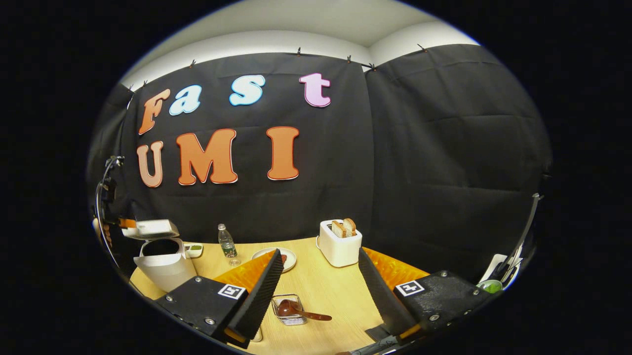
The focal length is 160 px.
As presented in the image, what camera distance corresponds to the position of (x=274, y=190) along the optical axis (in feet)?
2.59

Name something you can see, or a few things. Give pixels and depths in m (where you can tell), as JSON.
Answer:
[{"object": "small white dish", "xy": [193, 250], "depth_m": 0.541}, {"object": "toaster", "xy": [337, 244], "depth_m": 0.498}, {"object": "table", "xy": [325, 285], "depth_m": 0.409}, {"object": "plate", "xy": [291, 262], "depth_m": 0.551}, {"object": "rice cooker", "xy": [165, 266]}, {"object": "chopstick holder", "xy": [293, 320]}]

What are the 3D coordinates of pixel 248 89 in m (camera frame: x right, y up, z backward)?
(-0.364, 0.541, -0.639)

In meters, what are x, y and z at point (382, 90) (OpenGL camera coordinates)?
(0.428, 0.667, -0.811)

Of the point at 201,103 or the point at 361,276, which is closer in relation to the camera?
the point at 361,276

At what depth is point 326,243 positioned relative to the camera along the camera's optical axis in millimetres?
571

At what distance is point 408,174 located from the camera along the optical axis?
2.399ft

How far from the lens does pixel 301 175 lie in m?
0.82

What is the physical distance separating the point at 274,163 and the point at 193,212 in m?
0.57

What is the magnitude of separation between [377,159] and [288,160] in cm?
53.8

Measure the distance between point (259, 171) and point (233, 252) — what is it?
0.46 metres

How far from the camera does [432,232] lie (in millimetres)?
577

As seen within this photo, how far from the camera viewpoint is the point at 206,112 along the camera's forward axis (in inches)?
23.21

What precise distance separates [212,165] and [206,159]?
4.7cm

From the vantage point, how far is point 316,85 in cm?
75.3

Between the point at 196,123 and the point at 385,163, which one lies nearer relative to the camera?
the point at 196,123

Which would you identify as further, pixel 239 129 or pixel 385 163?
pixel 385 163

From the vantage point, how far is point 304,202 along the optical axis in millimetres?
854
